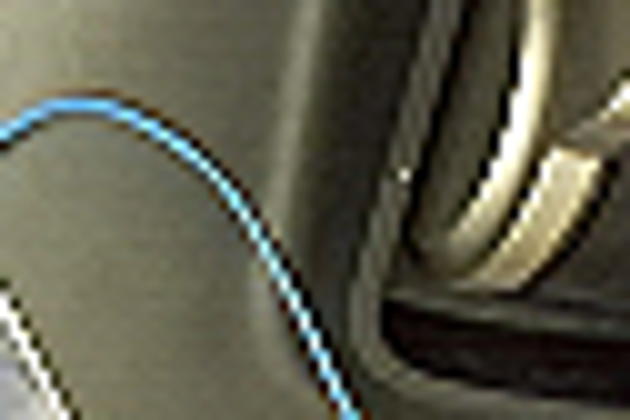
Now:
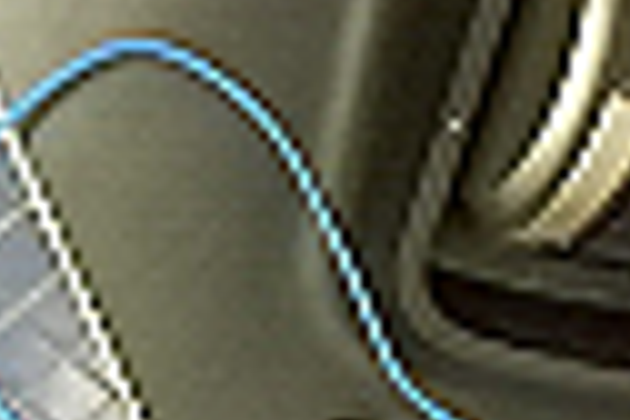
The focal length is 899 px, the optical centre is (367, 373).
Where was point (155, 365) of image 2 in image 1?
[108, 419]
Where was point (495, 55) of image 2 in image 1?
[435, 101]
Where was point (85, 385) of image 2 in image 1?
[57, 414]
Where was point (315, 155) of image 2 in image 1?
[264, 203]
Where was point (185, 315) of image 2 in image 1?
[136, 368]
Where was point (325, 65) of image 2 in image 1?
[268, 110]
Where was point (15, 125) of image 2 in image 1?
out of view
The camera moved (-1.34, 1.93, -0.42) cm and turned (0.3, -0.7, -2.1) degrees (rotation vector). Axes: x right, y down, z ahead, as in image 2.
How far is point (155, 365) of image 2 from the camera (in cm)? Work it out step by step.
Match in image 1: (108, 419)
Lens distortion: small
With the camera's turn undone = (108, 419) rotated by (-0.3, 0.7, 2.1) degrees = (118, 414)
Shift in y = 414 - 365 = 49 px
Pixels from centre = 414 - 373 = 41 px
Depth = (focal length * move down - pixels from centre * move ahead) / shift = (899 * 1.93 - 41 * (-0.42)) / 49 = (1735.07 - (-17.22)) / 49 = 1752.29 / 49 = 35.8 cm
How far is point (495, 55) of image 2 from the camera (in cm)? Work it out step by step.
Match in image 1: (435, 101)
Lens distortion: small
With the camera's turn undone = (435, 101) rotated by (-0.3, 0.7, 2.1) degrees = (456, 109)
Shift in y = 109 - 55 = 54 px
Pixels from centre = 109 - 373 = -264 px
Depth = (focal length * move down - pixels from centre * move ahead) / shift = (899 * 1.93 - (-264) * (-0.42)) / 54 = (1735.07 - 110.88) / 54 = 1624.19 / 54 = 30.1 cm
